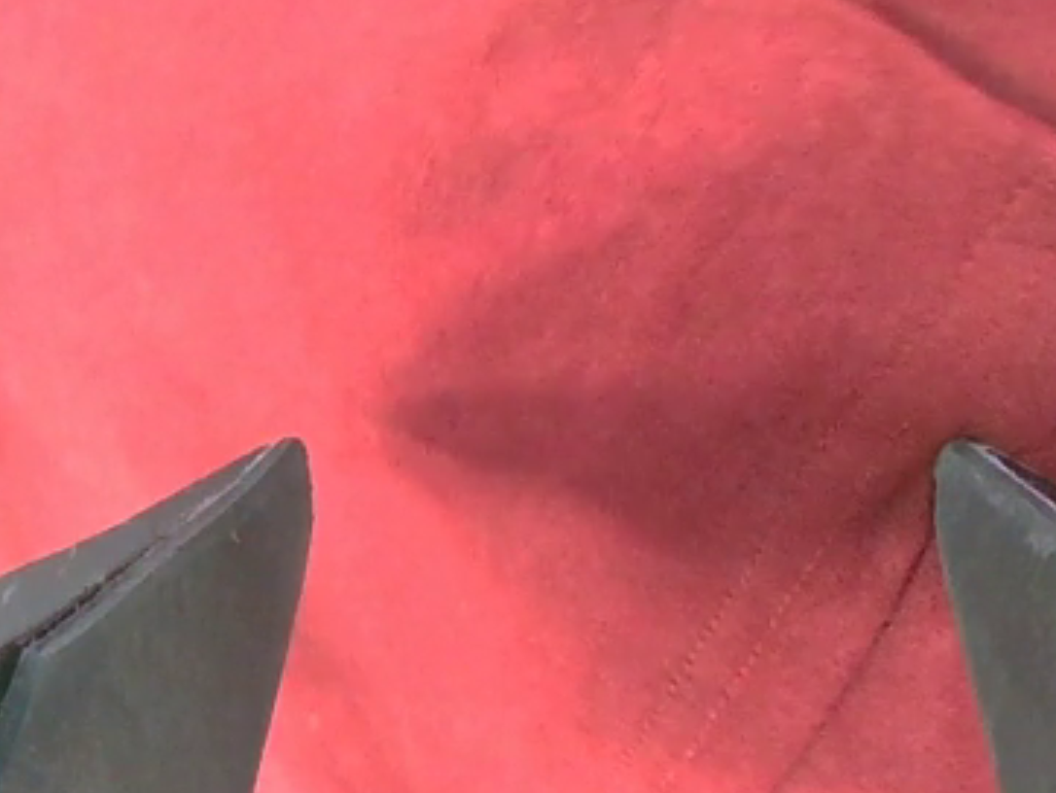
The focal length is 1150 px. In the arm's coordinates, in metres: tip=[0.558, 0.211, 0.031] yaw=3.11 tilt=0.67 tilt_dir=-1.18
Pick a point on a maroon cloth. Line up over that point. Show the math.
Maroon cloth: at (625, 80)
Going straight down, the gripper lands at: (634, 457)
Gap right in the picture ≈ -0.003 m
Gap up in the picture ≈ 0.050 m
Picture right, in the arm's axes = (cos(yaw), sin(yaw)) = (cos(3.11), sin(3.11)) = (-1.000, 0.032)
Picture up, in the arm's axes = (-sin(yaw), cos(yaw)) = (-0.032, -1.000)
Move = gap right · picture right + gap up · picture up = -0.003 · (-1.000, 0.032) + 0.050 · (-0.032, -1.000) = (0.001, -0.050) m
New position = tip + move = (0.558, 0.211) + (0.001, -0.050) = (0.559, 0.161) m
Distance to move = √(0.001² + (-0.050)²) = 0.050 m
Lined up already (within 0.02 m)? 0.050 ≥ 0.02, so no
